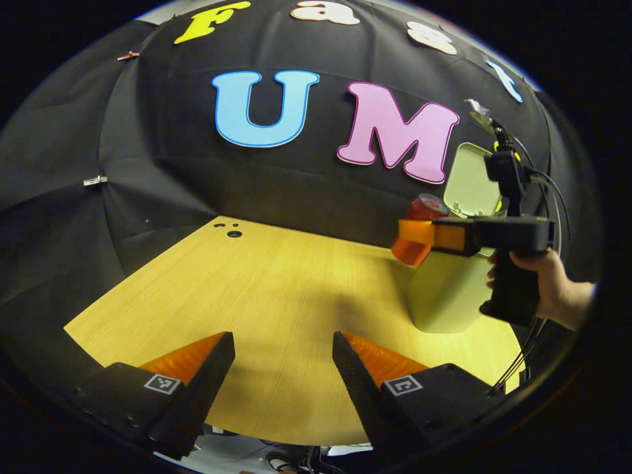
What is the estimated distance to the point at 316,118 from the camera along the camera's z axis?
530 millimetres

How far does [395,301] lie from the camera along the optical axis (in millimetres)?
524

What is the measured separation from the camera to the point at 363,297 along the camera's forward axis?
1.699ft

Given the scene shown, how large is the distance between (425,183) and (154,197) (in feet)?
3.187

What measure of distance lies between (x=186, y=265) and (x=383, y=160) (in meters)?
0.666

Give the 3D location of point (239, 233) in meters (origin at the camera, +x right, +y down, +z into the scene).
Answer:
(-0.277, -0.016, 0.735)

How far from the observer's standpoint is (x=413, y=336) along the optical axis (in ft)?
1.326

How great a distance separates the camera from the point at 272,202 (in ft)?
2.343

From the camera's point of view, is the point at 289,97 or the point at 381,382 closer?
the point at 381,382

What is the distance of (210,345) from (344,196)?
24.68 inches

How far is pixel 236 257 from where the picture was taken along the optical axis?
0.584 metres

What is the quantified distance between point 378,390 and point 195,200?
85.6cm

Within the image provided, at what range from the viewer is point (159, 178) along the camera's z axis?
615mm

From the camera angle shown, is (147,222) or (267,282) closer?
(267,282)

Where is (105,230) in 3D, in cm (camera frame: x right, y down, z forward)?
(-78.0, -3.9, 49.5)

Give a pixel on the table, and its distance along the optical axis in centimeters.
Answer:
(269, 296), 46.0 centimeters

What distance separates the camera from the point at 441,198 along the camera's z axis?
23.50 inches
